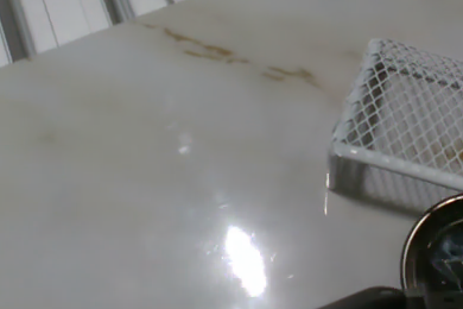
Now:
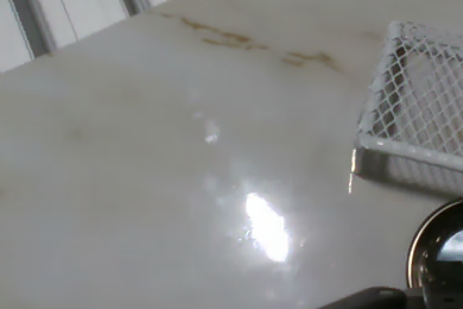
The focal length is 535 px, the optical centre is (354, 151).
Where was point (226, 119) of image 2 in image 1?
[202, 130]
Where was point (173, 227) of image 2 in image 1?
[141, 237]
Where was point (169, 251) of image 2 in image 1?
[135, 261]
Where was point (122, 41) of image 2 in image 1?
[103, 48]
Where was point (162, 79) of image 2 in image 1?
[140, 87]
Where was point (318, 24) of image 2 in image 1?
[300, 41]
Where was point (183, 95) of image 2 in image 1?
[160, 104]
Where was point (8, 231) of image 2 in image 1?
out of view
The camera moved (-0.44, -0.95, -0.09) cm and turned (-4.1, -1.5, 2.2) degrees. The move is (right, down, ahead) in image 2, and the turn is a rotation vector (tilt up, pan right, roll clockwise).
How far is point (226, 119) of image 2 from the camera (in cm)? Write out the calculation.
In image 1: (202, 130)
Lens distortion: small
Without the rotation = (202, 130) rotated by (4.1, 1.5, -2.2) degrees = (215, 97)
Shift in y = 97 - 119 = -22 px
Pixels from centre = 97 - 151 = -54 px
Depth = (focal length * move down - pixels from centre * move ahead) / shift = (535 * (-0.95) - (-54) * (-0.09)) / (-22) = (-508.25 - 4.86) / (-22) = -513.11 / (-22) = 23.3 cm
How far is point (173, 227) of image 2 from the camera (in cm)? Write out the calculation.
In image 1: (141, 237)
Lens distortion: small
Without the rotation = (141, 237) rotated by (4.1, 1.5, -2.2) degrees = (162, 205)
Shift in y = 205 - 227 = -22 px
Pixels from centre = 205 - 151 = 54 px
Depth = (focal length * move down - pixels from centre * move ahead) / shift = (535 * (-0.95) - 54 * (-0.09)) / (-22) = (-508.25 - (-4.86)) / (-22) = -503.39 / (-22) = 22.9 cm
